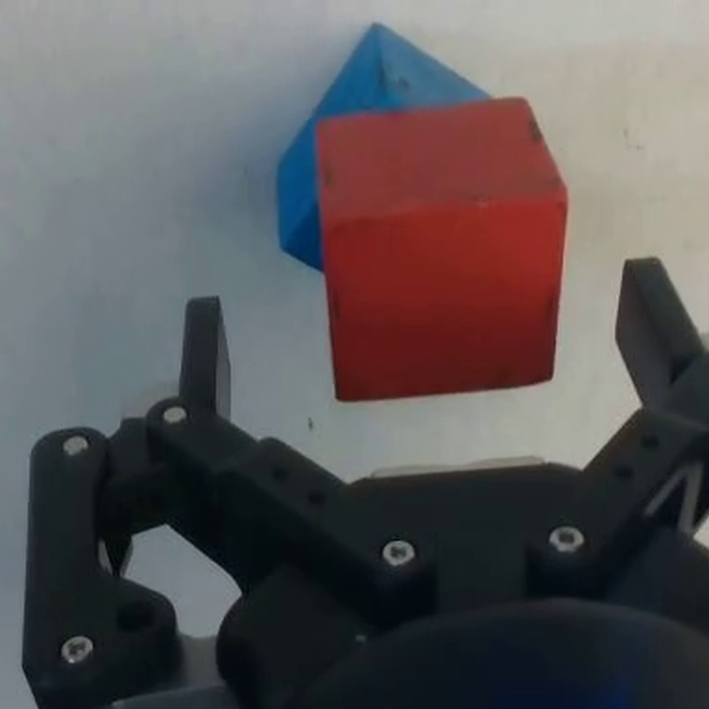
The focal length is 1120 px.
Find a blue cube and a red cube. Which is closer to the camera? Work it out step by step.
Blue cube: pixel (342, 93), depth: about 29.5 cm
Red cube: pixel (438, 248), depth: about 22.4 cm
Comparison: 22.4 < 29.5
Closer: red cube
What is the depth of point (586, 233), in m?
0.341
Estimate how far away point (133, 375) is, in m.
0.375
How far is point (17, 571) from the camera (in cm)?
43.6
